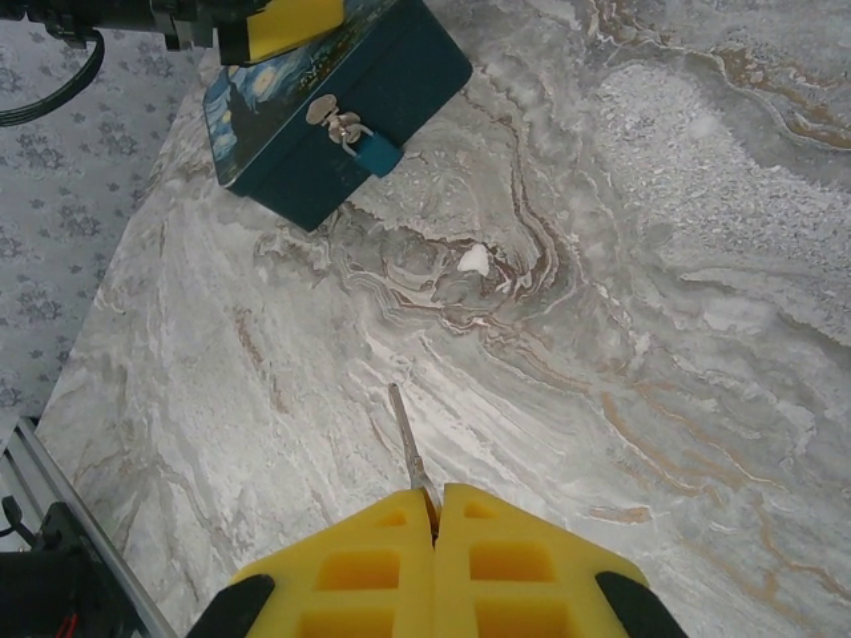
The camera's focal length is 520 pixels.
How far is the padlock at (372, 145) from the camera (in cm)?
34.2
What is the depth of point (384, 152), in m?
0.350
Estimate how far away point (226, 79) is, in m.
0.391
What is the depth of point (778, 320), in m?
0.196
